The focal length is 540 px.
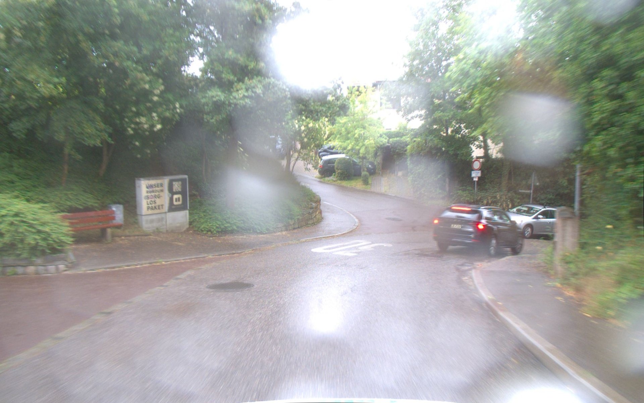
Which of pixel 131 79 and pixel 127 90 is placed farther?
pixel 127 90

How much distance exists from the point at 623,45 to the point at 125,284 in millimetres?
8164

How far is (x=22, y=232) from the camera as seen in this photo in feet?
33.1

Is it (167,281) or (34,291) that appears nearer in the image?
(34,291)

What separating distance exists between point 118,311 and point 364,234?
531 inches

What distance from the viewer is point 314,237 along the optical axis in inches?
697

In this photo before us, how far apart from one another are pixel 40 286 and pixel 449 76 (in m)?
7.92

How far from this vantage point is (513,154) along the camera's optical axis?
30.8 meters

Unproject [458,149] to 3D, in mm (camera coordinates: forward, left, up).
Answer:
(30160, -7275, 2558)

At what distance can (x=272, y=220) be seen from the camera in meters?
18.9

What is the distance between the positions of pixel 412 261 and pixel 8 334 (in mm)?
9757

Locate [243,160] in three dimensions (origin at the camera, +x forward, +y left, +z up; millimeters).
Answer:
(20436, 3155, 1345)

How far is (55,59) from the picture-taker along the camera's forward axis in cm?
1371

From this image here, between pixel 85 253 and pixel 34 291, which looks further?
pixel 85 253

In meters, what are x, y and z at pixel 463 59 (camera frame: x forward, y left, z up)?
(10.04, -2.53, 2.44)

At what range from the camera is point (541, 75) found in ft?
36.7

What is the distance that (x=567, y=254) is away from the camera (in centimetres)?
962

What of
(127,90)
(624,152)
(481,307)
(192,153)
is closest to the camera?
(624,152)

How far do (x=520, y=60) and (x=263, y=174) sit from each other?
1444 centimetres

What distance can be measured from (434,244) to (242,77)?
24.4ft

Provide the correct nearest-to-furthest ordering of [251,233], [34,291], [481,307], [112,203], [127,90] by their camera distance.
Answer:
[481,307]
[34,291]
[127,90]
[112,203]
[251,233]

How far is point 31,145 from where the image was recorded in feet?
50.8

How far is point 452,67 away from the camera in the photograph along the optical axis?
32.6 feet
